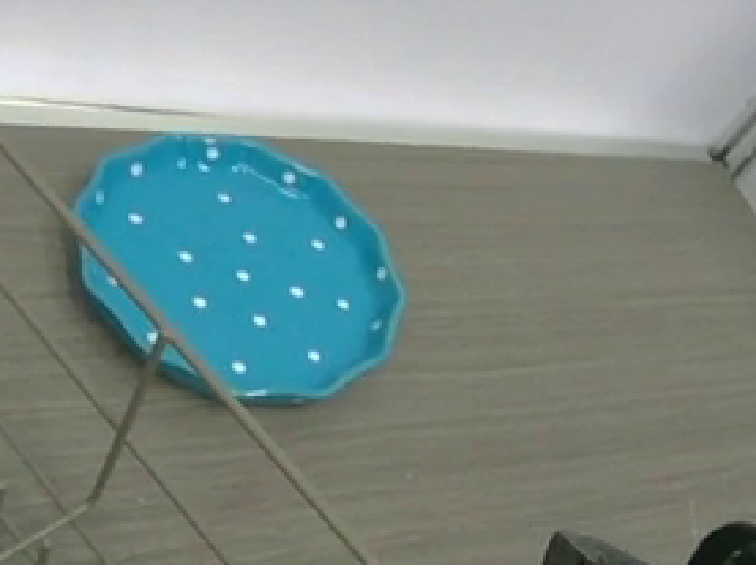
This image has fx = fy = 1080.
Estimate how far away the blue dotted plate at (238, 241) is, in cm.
66.0
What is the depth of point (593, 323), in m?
0.721
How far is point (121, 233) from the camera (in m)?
0.611
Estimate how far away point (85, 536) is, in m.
0.507
